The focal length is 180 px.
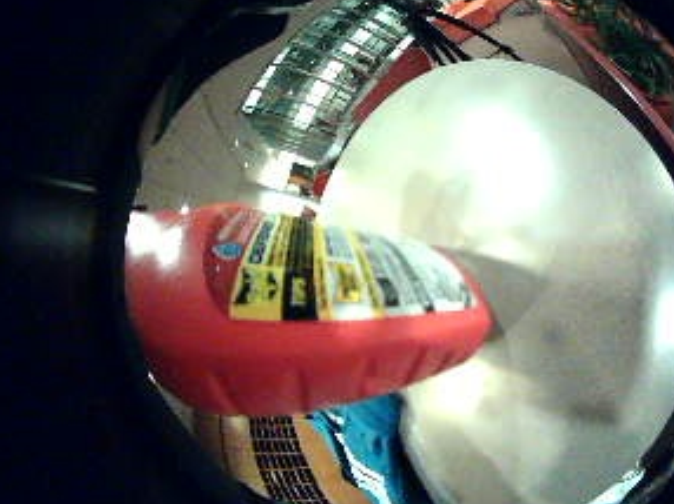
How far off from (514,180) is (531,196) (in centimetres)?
1.3

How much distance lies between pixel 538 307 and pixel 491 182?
73 mm

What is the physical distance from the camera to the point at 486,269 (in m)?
0.074

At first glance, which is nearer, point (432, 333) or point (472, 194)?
point (432, 333)

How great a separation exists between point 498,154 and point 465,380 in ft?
0.477

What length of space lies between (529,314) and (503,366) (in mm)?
35

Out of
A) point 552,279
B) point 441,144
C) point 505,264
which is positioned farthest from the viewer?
point 441,144

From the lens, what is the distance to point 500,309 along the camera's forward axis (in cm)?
6.4

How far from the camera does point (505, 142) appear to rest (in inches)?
2.24

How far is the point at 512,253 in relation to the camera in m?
0.060

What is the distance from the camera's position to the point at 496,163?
65 millimetres

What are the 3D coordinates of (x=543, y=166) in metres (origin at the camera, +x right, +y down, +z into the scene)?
(0.093, -0.044, 0.040)

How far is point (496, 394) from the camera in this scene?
0.182 feet

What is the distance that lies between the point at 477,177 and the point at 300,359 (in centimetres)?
12.1

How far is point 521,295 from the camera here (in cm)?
5.4

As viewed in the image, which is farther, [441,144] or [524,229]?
[441,144]

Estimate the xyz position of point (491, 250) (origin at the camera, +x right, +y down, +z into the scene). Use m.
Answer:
(0.082, -0.001, 0.072)

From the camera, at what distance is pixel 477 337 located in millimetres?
61

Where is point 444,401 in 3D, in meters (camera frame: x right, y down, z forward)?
(0.070, 0.116, 0.090)

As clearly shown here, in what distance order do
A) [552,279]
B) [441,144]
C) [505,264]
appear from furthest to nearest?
[441,144] > [505,264] > [552,279]

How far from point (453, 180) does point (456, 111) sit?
0.056m

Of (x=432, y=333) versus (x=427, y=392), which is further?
(x=427, y=392)

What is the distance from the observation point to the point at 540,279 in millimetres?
45
